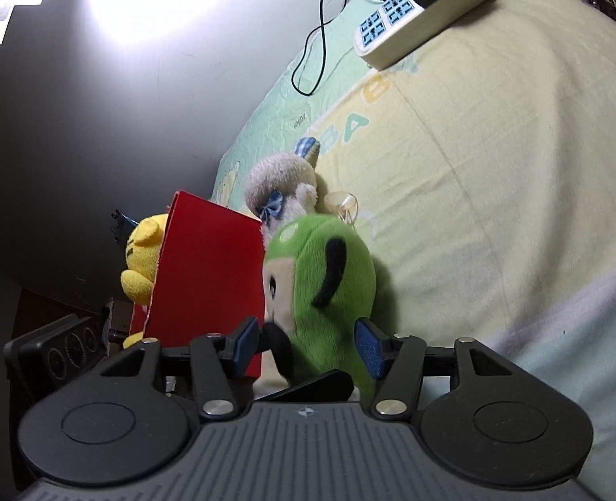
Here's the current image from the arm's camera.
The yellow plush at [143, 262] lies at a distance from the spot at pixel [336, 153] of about 9.1 in.
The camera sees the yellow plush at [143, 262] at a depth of 10.6 in.
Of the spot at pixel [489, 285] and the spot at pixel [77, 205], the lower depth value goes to the spot at pixel [489, 285].
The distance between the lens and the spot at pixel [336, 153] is 11.9 in.
